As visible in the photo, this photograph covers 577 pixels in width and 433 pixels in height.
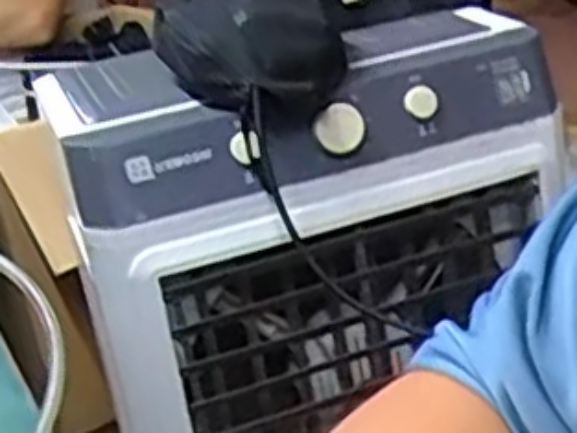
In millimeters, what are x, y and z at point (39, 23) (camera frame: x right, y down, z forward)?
(-359, -280, 1590)

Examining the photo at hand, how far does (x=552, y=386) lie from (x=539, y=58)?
0.604m

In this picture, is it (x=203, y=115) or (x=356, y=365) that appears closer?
(x=203, y=115)

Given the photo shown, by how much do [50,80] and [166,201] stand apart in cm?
27.8

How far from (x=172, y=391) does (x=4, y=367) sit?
12.8 cm

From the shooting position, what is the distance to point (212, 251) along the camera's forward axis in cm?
84.5

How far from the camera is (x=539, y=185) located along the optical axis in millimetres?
913

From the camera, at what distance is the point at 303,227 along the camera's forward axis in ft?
2.792

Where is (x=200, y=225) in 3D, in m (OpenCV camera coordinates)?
(-0.067, 0.007, 0.837)

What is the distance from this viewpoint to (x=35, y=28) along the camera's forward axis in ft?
5.225

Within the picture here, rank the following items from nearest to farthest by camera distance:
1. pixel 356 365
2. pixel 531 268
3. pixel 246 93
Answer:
pixel 531 268
pixel 246 93
pixel 356 365

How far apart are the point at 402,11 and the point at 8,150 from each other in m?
0.416

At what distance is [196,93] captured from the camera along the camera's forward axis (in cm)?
83.5

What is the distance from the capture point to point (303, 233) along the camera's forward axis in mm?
852

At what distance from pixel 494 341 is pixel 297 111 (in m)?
0.489

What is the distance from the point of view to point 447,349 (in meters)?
0.396

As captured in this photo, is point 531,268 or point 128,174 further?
point 128,174

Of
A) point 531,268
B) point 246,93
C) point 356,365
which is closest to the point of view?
point 531,268

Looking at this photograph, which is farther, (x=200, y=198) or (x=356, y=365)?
(x=356, y=365)

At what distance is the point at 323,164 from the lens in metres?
0.858

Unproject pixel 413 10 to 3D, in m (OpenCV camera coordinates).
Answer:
(0.117, -0.192, 1.014)

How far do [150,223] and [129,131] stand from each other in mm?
73

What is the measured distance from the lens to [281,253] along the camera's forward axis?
0.865 metres
